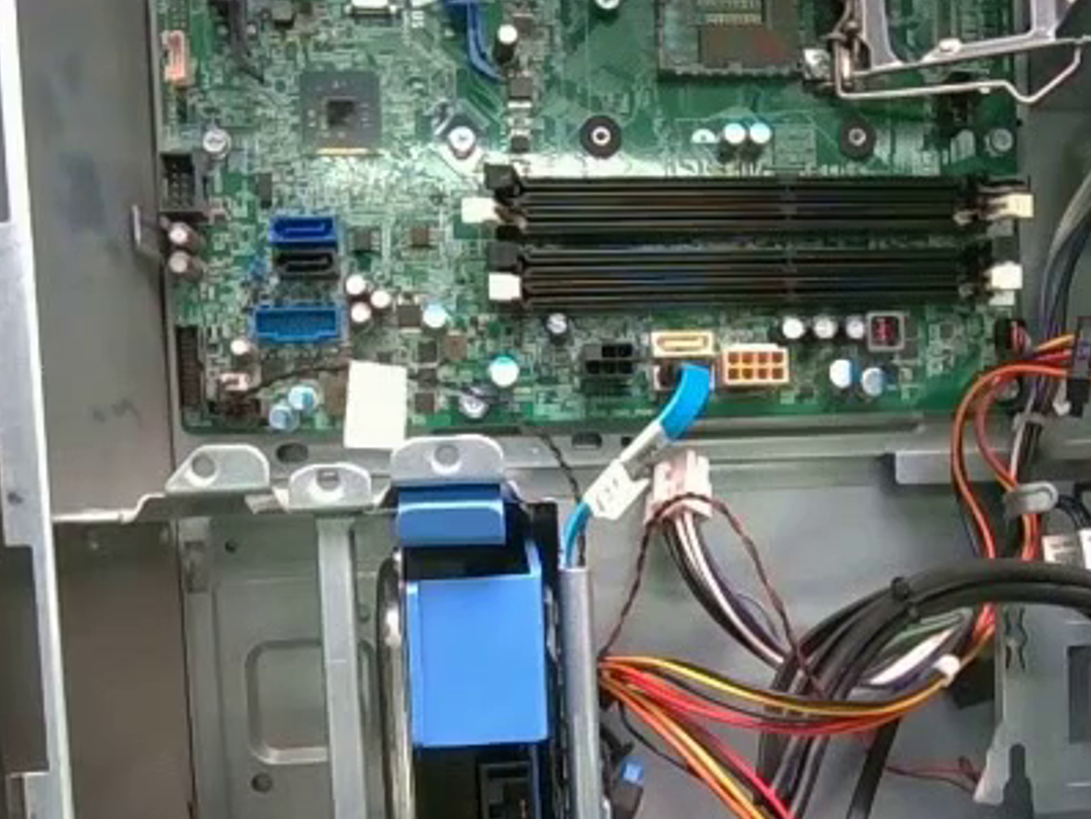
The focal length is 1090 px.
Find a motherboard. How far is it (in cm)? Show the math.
Location: (515, 144)
Edges: (160, 159), (1018, 159)
Apparent size = 1018 - 160 = 858 px
Physical size ~ 24.7 cm
Depth = focal length * physical size / apparent size = 1090 * 24.7 / 858 = 31.4 cm
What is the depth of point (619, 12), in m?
0.311
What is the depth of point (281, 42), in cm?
29.9
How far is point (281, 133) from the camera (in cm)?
30.0
